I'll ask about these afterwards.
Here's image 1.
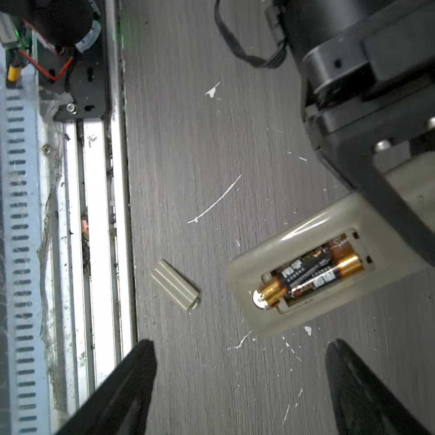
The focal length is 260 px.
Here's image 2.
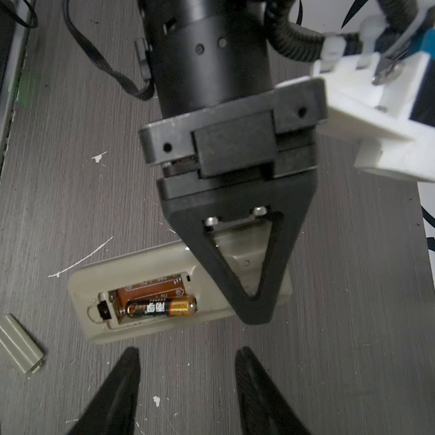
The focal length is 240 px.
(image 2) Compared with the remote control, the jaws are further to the right in the image.
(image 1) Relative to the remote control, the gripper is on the left.
